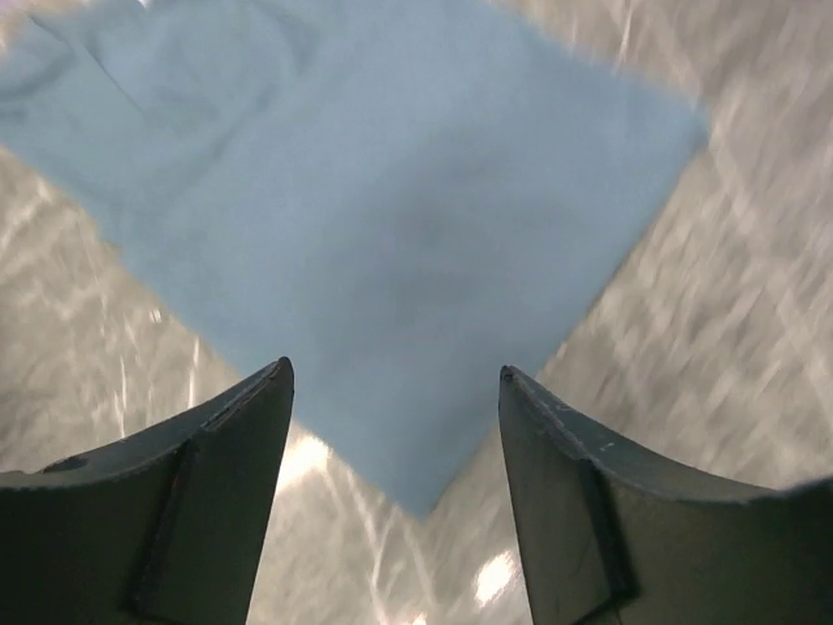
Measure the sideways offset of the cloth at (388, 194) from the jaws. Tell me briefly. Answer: Maybe 13 millimeters to the left.
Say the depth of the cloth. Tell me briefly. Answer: Approximately 329 millimeters.
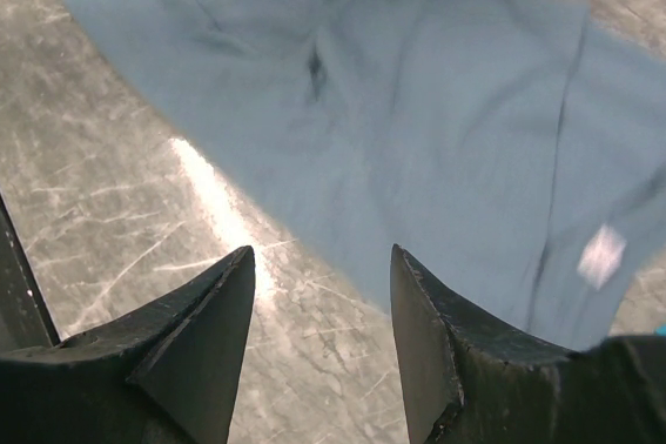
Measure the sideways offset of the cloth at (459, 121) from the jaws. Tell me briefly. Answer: Maybe 101 millimeters to the right.
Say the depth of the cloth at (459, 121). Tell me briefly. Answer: Approximately 364 millimeters.
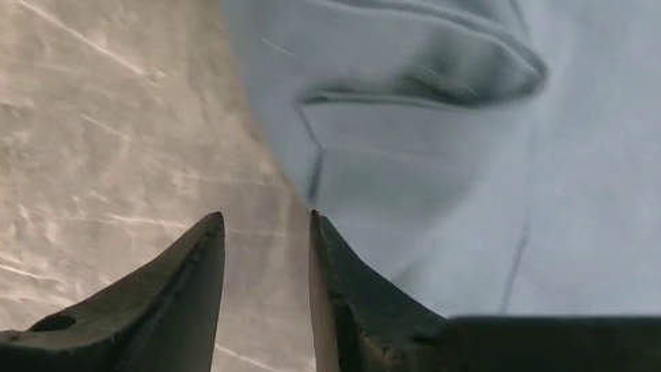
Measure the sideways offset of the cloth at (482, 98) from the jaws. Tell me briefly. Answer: Maybe 67 millimeters to the right.
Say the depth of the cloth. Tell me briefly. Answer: Approximately 165 millimeters.
